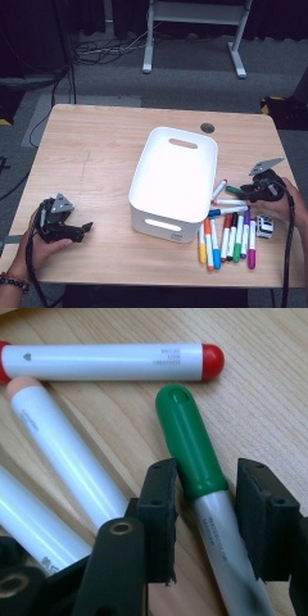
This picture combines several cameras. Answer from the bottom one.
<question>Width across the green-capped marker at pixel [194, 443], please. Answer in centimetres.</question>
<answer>Around 1.4cm, I'd say.</answer>
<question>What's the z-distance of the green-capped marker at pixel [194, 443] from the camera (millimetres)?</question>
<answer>The green-capped marker at pixel [194, 443] sits about 90mm away.</answer>
